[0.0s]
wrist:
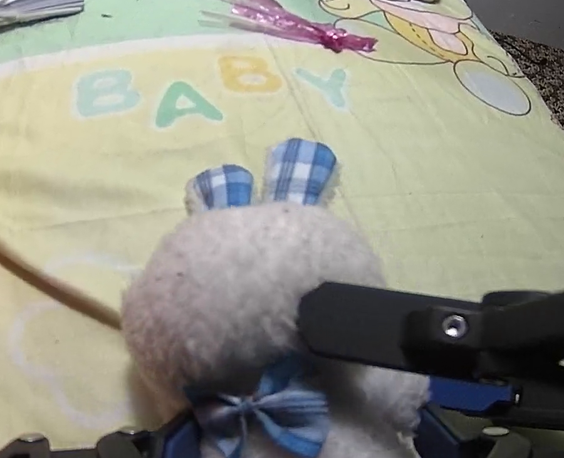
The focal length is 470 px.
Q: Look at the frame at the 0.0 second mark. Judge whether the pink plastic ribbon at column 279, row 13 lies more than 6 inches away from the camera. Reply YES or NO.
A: YES.
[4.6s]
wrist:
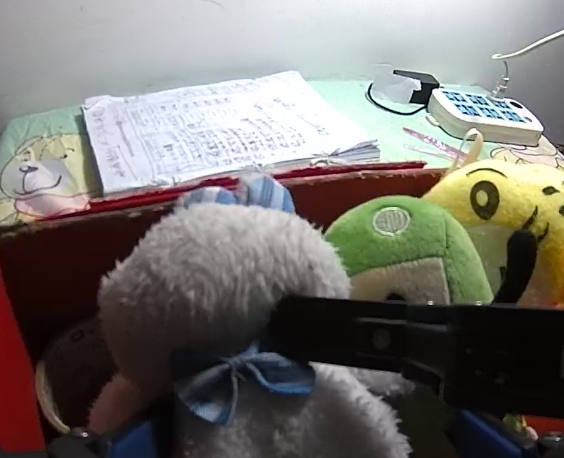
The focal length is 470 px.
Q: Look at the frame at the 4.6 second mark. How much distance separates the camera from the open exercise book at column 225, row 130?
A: 18.6 inches.
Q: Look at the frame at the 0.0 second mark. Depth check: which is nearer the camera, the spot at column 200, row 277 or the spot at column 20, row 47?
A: The spot at column 200, row 277.
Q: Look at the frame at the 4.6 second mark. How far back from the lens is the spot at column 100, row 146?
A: 17.2 inches.
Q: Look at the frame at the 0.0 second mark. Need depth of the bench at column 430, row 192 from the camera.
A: 9.4 inches.
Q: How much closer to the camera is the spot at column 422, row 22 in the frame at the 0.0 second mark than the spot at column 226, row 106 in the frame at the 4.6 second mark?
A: 7.1 inches.
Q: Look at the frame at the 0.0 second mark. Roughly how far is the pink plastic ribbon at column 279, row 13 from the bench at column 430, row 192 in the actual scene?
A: 6.9 inches.
